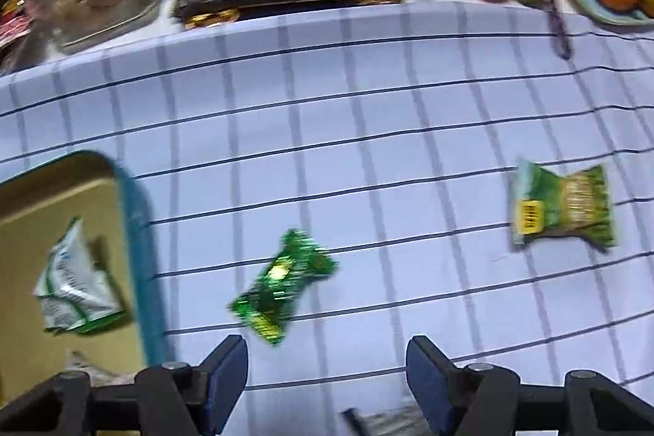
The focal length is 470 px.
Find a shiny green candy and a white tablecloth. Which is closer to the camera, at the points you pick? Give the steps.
Shiny green candy: at (284, 284), depth ≈ 24.5 cm
White tablecloth: at (382, 120), depth ≈ 29.5 cm
Depths: 24.5 < 29.5
Closer: shiny green candy
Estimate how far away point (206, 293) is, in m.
0.263
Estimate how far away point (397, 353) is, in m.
0.240
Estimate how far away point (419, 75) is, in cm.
30.3
